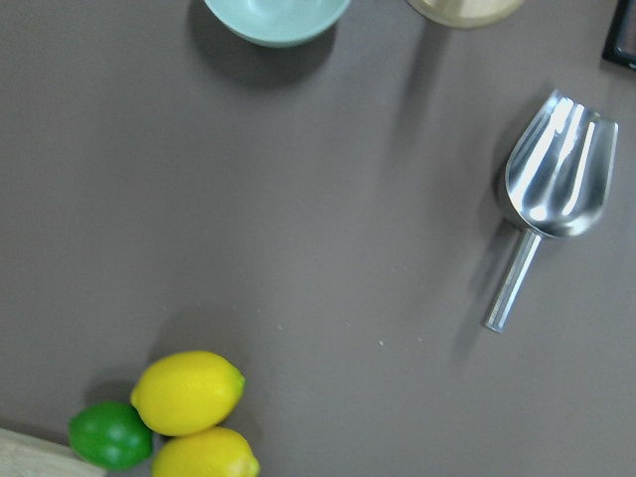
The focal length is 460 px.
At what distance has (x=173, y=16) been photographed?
14.62 inches

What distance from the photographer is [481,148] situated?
0.394 meters

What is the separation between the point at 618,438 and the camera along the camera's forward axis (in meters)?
0.394

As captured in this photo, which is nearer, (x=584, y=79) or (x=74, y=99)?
(x=74, y=99)

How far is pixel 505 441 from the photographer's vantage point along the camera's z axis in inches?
15.37

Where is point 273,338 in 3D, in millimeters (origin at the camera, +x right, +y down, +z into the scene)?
(-38, 84, 381)

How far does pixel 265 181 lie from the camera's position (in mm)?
378

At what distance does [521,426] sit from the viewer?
0.391 m

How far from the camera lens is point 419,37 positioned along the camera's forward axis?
1.274 feet

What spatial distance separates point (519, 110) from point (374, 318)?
0.713 feet

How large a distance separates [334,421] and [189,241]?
192 mm

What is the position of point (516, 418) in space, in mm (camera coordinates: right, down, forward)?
(168, 155, 390)

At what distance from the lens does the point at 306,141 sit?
379 mm

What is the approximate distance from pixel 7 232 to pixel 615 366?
519 mm

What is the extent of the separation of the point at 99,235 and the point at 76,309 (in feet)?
0.211

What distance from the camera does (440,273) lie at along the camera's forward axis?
1.279 ft

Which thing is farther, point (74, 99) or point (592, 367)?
point (592, 367)

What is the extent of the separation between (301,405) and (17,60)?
0.362 m

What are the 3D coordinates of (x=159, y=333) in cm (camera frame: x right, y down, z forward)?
(-13.1, 7.9, 37.8)

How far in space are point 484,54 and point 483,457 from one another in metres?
0.344
